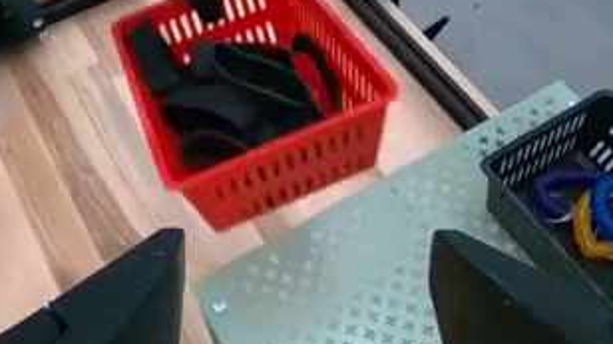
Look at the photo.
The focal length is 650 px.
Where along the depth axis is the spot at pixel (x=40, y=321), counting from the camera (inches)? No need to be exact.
3 in
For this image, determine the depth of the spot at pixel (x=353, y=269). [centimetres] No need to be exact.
42 cm
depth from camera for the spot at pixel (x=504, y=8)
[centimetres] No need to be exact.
194 cm
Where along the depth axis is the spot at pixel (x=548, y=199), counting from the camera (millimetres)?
445 mm
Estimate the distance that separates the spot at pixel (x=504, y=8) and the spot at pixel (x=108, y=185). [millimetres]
1621 mm
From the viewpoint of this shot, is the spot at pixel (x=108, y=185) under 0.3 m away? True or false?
False
